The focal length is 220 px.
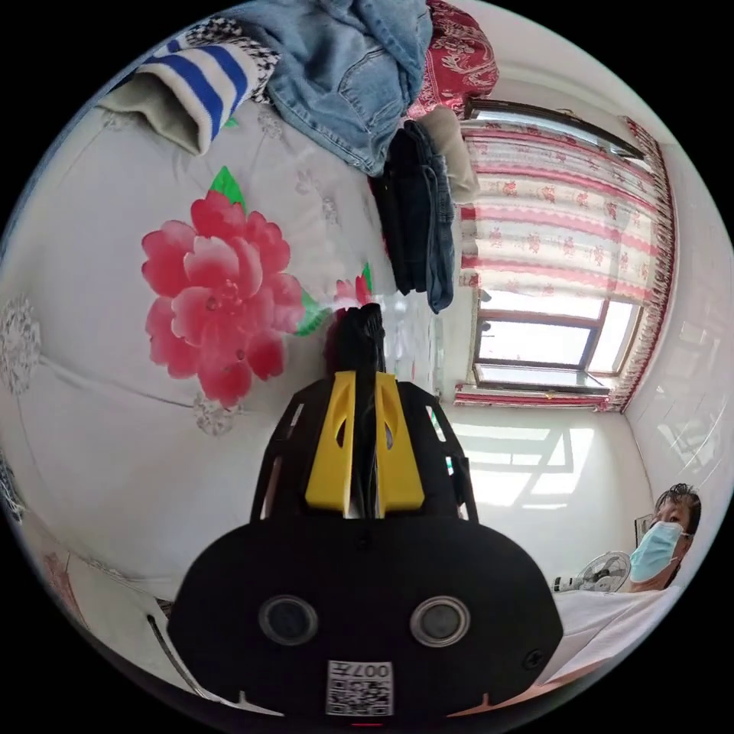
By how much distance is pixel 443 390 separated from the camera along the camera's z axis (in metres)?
2.48

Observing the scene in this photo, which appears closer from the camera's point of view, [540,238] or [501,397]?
[540,238]

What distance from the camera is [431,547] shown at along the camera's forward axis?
0.143ft

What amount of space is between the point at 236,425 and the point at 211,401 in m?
0.03

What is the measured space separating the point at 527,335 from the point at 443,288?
216.2cm

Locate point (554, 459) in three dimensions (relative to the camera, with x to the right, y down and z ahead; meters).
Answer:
(1.850, 0.856, 1.563)

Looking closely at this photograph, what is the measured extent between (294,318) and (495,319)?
2376 mm

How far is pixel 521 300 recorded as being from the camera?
69.58 inches

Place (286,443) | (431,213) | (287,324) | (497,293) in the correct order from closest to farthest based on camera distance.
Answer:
(286,443)
(287,324)
(431,213)
(497,293)

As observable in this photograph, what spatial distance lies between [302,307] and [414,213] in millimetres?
369

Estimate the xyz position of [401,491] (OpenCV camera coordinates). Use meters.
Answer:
(0.010, 0.038, 0.063)

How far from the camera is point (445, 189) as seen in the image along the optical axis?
33.2cm

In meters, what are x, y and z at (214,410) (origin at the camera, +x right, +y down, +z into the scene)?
(-0.092, 0.022, 0.107)

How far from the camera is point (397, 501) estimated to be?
6.1 cm

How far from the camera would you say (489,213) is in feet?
3.96

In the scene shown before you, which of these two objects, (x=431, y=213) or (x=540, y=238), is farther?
(x=540, y=238)

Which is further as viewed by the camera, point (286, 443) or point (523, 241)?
point (523, 241)

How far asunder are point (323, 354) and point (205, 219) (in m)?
0.16

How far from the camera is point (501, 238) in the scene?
1.28 meters

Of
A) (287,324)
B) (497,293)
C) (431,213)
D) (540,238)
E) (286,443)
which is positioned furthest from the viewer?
(497,293)

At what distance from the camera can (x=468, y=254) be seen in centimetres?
146.0

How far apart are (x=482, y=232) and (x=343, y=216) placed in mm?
1657

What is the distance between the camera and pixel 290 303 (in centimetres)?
16.7
